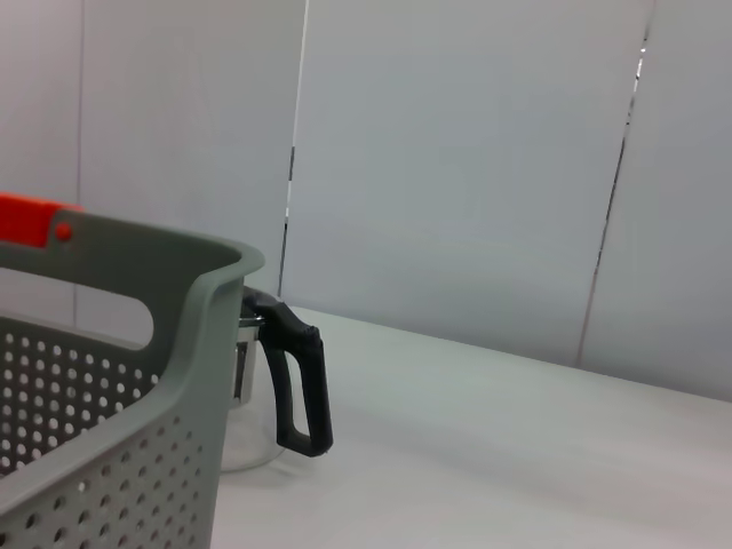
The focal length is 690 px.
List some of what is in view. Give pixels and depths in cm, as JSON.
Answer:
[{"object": "black handle", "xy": [303, 384], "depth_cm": 48.6}]

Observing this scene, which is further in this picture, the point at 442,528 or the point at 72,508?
the point at 442,528

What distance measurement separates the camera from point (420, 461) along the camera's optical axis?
0.554 meters

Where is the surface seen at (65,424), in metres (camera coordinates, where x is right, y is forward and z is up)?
(-0.152, 0.366, -0.076)

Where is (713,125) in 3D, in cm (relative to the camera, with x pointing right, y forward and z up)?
(38.1, 75.6, 16.6)

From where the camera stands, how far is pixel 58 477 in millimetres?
182

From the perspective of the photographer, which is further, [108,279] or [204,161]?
[204,161]

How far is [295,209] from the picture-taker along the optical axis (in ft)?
2.921

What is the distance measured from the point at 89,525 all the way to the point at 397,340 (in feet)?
2.098

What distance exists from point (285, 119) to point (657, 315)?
49.2 centimetres

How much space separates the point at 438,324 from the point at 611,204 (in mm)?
249

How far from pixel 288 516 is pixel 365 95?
1.756 ft

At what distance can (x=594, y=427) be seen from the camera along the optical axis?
0.669 metres

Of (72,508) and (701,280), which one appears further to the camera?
(701,280)

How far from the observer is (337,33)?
82.6 centimetres

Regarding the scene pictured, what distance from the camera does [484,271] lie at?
85.2 centimetres

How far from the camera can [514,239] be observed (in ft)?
2.738

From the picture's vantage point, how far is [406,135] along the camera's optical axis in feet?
2.743
